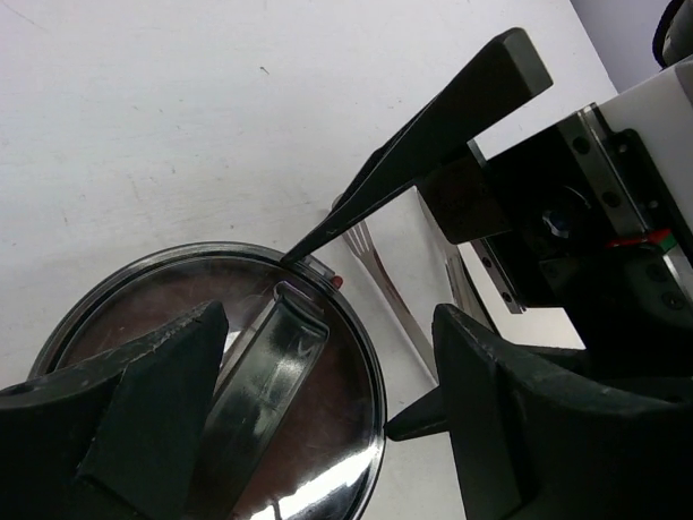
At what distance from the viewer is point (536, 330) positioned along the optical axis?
0.45 m

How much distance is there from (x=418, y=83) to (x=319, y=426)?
42.2 centimetres

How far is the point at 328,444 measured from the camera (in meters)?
0.19

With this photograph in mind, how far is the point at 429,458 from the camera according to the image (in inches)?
14.62

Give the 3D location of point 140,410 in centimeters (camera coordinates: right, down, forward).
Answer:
(-4.2, 3.1, 9.1)

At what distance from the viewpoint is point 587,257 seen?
0.527 feet

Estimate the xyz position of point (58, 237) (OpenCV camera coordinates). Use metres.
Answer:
(-0.197, -0.015, 0.299)

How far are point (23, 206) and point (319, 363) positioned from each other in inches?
9.50

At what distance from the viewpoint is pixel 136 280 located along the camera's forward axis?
177 mm

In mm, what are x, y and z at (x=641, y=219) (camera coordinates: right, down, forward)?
(96, -13, 144)

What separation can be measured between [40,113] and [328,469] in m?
0.32

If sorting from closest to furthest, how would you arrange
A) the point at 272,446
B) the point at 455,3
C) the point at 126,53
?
the point at 272,446 < the point at 126,53 < the point at 455,3

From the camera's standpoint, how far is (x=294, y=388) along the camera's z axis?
0.526 feet

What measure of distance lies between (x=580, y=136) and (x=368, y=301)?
0.26 metres

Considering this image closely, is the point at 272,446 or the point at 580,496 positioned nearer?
the point at 580,496

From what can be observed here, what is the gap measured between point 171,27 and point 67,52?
0.09 m

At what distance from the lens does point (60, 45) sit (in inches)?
13.33

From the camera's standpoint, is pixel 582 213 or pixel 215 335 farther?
pixel 582 213

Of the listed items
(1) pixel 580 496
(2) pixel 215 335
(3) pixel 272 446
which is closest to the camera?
(1) pixel 580 496

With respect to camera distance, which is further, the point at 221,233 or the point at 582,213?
the point at 221,233

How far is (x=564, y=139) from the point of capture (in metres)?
0.15

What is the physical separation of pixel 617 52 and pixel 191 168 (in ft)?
2.42

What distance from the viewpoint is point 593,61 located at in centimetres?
70.1
